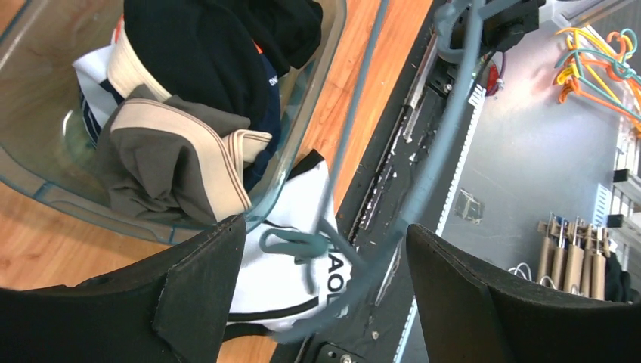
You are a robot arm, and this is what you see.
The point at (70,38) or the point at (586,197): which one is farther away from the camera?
the point at (586,197)
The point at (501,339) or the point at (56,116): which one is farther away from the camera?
the point at (56,116)
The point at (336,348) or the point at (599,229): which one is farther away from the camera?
the point at (599,229)
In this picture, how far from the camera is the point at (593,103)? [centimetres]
about 71.0 centimeters
